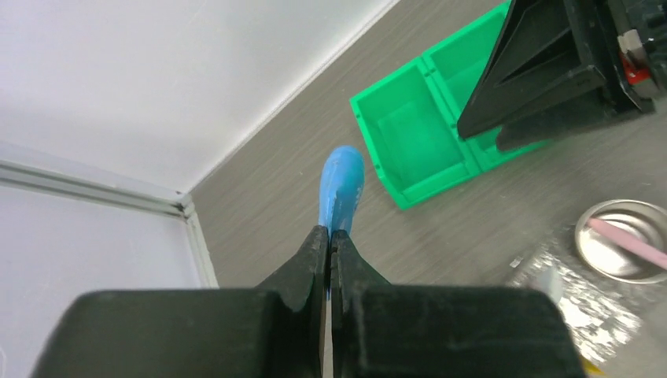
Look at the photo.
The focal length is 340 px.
Camera distance of pixel (465,159), in meters? Answer: 0.442
Depth to pixel (497,255), please. Measure in meters. Answer: 0.441
the depth at pixel (571,216), in meters? Answer: 0.411
Taking depth into account, what's the distance between pixel (188,133) and pixel (571,216), in meters? Answer: 0.658
distance from camera to pixel (458,178), in meters? Answer: 0.457
Could you estimate how far pixel (108,72) is from the camera, in meters? Answer: 0.523
How far off is pixel (594,189) from whoever took this picture, in meters? Answer: 0.405
